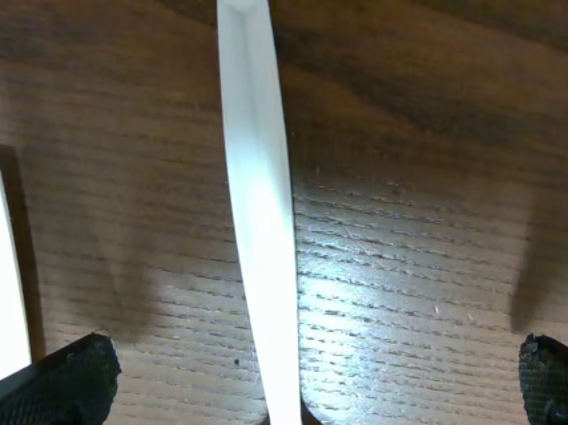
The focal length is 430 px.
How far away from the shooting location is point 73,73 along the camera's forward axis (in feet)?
0.259

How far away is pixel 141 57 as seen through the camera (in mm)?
77

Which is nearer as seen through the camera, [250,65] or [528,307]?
[250,65]

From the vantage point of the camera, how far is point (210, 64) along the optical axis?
0.077 meters

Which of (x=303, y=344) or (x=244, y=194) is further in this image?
(x=303, y=344)

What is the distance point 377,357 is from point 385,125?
0.190 feet

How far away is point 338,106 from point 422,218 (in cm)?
2.9

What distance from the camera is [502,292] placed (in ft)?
0.312

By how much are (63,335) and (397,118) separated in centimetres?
9.1

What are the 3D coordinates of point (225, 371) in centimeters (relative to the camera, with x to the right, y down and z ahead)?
(-1.4, 4.0, 10.9)

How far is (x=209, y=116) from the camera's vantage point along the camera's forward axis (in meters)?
0.081

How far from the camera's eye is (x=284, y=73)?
0.077m

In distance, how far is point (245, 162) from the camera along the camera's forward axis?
8.1 cm

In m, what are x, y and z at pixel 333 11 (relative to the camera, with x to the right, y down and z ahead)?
(0.008, -0.034, 0.072)

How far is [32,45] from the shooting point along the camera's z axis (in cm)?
7.7

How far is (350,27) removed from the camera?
73 millimetres

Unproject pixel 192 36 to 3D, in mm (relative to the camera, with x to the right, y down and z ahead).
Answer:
(-16, -31, 75)

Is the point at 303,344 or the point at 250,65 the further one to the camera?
the point at 303,344

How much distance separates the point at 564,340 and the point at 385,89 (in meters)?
0.077

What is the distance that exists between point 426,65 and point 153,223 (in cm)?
6.2
